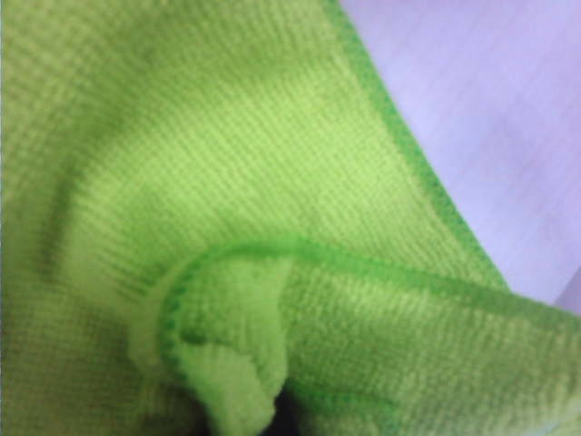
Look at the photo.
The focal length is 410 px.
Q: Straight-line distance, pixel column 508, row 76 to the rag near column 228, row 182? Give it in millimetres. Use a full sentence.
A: A straight line from pixel column 508, row 76 to the rag near column 228, row 182 would be 81 mm long.
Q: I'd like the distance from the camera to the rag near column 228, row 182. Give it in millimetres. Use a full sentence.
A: Seen from the camera, the rag near column 228, row 182 lies at a depth of 96 mm.
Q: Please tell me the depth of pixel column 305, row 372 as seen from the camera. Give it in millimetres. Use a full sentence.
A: The distance from the camera to pixel column 305, row 372 is 98 mm.
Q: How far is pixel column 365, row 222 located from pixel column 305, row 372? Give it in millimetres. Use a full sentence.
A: Measured point to point, pixel column 365, row 222 and pixel column 305, row 372 are 40 mm apart.
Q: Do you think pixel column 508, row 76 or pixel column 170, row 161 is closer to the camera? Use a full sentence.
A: Looking at pixel column 508, row 76 and pixel column 170, row 161, the camera sits closer to pixel column 170, row 161.
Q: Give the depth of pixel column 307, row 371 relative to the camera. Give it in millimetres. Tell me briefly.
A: Pixel column 307, row 371 is at a depth of 98 mm.
